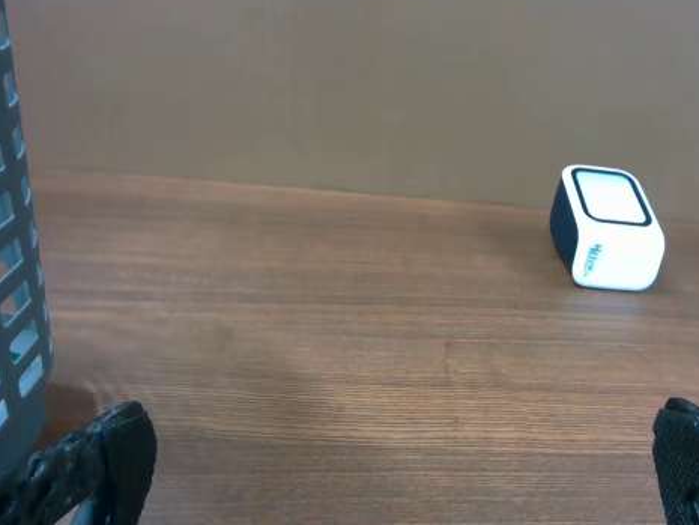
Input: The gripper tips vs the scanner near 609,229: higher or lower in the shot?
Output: Lower.
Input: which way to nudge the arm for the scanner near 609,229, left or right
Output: Right.
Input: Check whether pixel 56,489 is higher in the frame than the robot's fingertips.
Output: No.
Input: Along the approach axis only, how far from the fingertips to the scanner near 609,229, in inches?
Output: Roughly 14.2 in.
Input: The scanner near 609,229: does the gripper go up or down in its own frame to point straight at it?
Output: Down.
